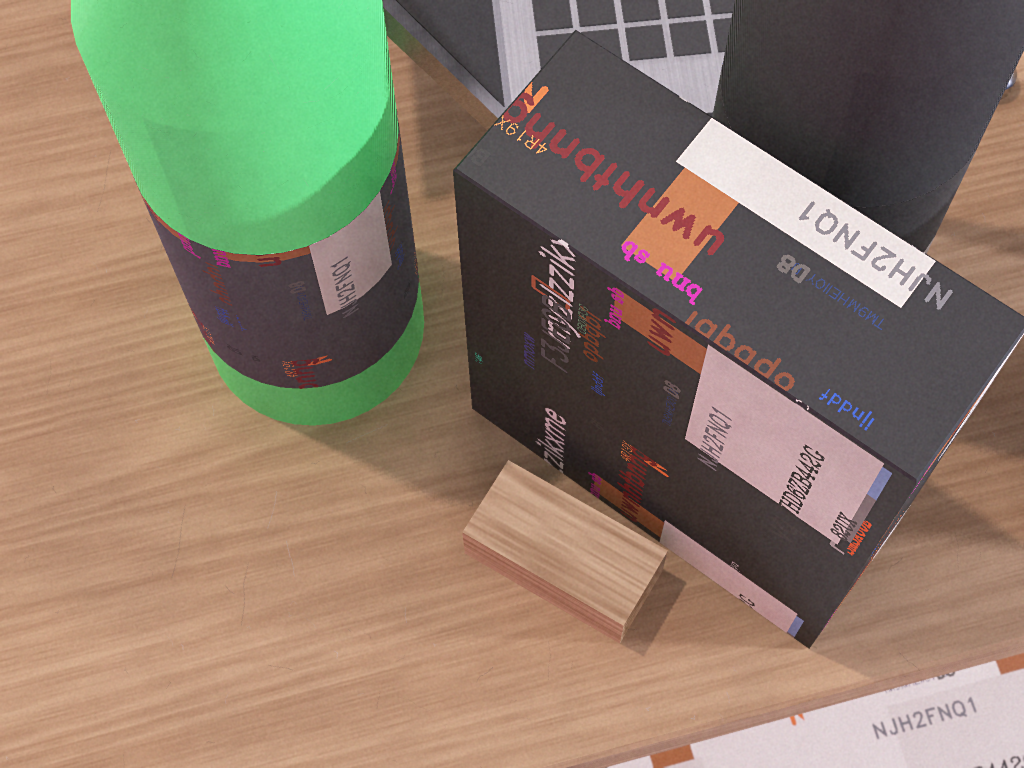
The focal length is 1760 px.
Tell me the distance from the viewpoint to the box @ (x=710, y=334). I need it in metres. 0.497 m
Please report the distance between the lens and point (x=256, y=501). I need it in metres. 0.688 m
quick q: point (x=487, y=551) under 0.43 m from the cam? no
